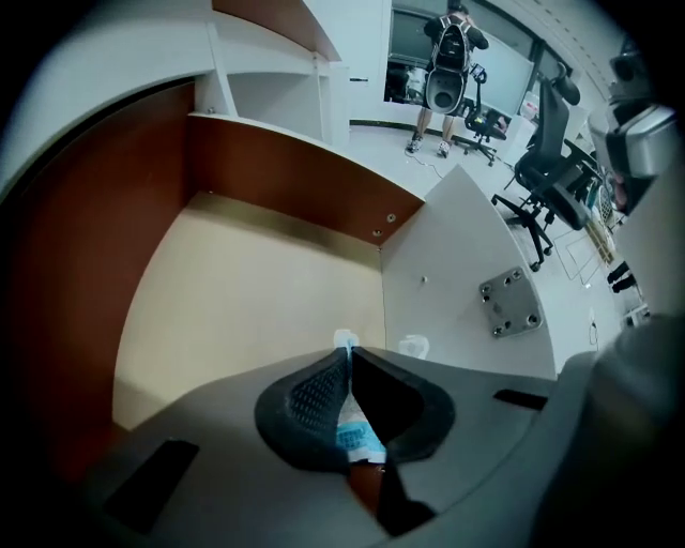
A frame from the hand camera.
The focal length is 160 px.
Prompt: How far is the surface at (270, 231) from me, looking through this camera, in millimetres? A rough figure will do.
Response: approx. 181 mm

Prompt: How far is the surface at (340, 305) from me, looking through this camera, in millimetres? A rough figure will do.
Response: approx. 180 mm

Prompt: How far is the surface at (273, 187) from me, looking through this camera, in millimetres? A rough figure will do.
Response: approx. 168 mm

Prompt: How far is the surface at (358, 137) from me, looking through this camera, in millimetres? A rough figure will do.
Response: approx. 1580 mm

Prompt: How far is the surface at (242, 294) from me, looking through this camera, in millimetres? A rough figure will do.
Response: approx. 139 mm

